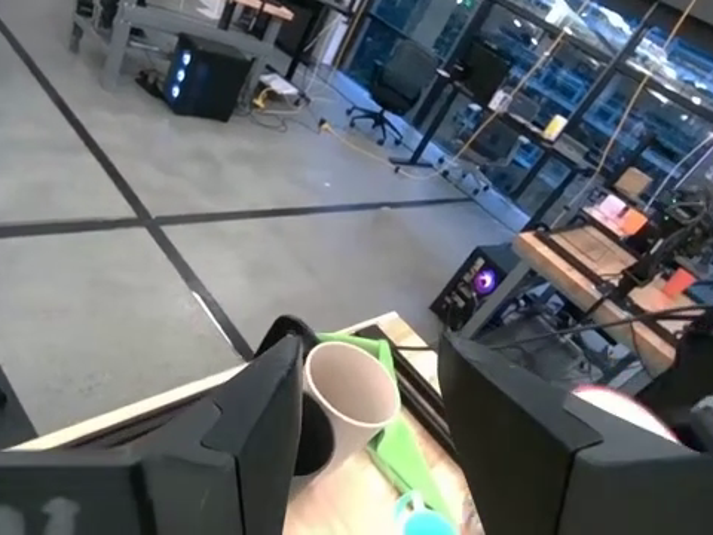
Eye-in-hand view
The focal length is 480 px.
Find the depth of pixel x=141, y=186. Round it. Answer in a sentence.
The estimated depth of pixel x=141, y=186 from the camera is 244 centimeters.
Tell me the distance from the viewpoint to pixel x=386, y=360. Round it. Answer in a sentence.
Seen from the camera, pixel x=386, y=360 lies at a depth of 79 centimeters.
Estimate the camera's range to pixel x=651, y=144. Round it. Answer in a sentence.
In camera coordinates, pixel x=651, y=144 has a depth of 383 centimeters.
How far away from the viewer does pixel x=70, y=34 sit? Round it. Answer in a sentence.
The scene depth at pixel x=70, y=34 is 346 centimeters.
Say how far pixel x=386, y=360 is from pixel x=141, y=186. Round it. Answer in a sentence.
Going straight from pixel x=386, y=360 to pixel x=141, y=186 covers 211 centimeters.
